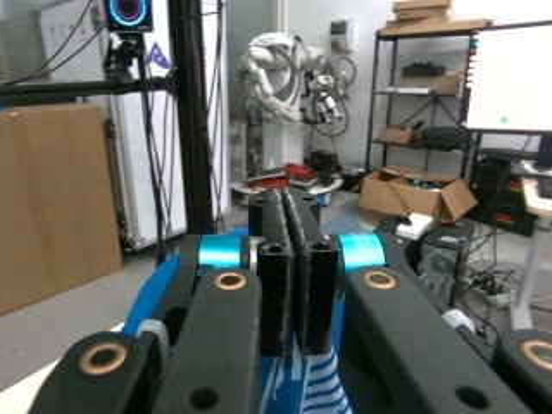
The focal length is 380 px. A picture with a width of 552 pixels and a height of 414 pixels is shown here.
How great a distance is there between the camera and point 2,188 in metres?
1.481

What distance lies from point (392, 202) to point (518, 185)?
739 millimetres

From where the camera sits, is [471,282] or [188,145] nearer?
[188,145]

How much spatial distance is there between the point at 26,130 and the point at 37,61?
1.038 m

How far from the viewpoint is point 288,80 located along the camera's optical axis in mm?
2895

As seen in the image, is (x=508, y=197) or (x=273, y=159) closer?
(x=508, y=197)

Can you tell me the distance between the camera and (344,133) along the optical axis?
344.2cm

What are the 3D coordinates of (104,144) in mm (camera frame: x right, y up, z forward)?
(-853, 314, 1786)

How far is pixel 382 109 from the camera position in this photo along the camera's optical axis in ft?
10.817

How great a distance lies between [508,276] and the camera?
1889 mm

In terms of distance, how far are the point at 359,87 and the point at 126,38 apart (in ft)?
8.330

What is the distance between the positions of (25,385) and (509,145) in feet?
9.903

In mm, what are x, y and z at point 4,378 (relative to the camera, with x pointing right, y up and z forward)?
(-982, -622, 1257)

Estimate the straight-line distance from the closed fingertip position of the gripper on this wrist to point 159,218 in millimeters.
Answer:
1174

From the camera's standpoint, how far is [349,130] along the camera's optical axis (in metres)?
3.406

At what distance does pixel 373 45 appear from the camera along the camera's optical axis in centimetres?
310.8

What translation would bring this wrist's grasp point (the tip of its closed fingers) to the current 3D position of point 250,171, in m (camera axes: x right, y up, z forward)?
(-0.213, 0.304, 3.012)

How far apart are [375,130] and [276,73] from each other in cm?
100.3

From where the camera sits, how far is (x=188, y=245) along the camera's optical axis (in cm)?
9.1

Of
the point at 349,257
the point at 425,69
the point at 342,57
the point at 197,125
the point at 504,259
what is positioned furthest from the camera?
the point at 342,57

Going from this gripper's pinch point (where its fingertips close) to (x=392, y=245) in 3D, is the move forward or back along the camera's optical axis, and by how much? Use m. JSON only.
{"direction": "back", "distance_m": 0.021}

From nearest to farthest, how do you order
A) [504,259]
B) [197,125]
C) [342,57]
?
[197,125] < [504,259] < [342,57]

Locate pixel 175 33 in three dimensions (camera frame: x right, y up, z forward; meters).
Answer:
(-0.336, 0.576, 1.212)

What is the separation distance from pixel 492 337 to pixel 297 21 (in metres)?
2.985

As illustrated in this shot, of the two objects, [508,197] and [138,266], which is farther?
[508,197]

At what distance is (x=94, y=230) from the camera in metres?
1.825

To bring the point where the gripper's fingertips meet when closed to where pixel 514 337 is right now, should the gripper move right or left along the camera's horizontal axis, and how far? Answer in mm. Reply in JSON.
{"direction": "right", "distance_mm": 38}
